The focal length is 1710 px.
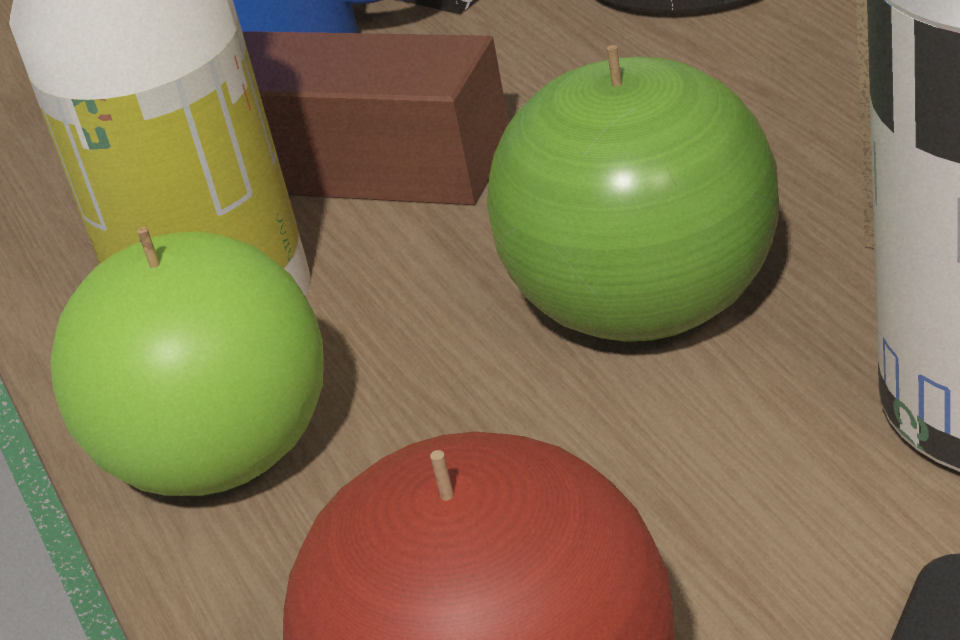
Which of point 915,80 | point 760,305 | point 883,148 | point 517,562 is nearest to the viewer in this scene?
point 517,562

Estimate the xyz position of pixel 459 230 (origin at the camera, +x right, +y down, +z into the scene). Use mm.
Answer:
(-6, -26, 503)

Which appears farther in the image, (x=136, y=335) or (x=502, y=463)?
(x=136, y=335)

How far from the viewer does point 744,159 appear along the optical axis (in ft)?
1.36

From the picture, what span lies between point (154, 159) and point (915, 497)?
0.20 meters

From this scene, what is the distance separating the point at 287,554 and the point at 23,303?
0.491 feet

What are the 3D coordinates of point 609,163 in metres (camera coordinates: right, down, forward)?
(0.031, -0.037, 0.405)

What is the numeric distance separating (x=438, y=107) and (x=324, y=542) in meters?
0.20

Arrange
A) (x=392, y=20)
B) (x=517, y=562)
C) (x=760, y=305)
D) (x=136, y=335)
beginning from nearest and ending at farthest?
(x=517, y=562)
(x=136, y=335)
(x=760, y=305)
(x=392, y=20)

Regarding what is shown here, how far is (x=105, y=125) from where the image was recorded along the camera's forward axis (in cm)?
43.0

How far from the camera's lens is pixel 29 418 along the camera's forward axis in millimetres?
467

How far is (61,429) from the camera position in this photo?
0.46 meters

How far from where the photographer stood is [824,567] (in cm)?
37.7

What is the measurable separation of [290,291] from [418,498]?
4.46 inches

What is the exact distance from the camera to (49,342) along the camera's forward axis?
0.49 m

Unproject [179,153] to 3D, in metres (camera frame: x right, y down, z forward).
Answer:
(-0.077, -0.043, 0.437)

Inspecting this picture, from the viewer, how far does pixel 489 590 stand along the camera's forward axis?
0.980ft

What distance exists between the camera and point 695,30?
57.2cm

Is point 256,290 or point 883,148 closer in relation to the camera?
point 883,148

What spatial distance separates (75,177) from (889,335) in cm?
21.3

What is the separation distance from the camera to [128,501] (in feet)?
1.42

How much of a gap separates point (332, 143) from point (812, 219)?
144 millimetres
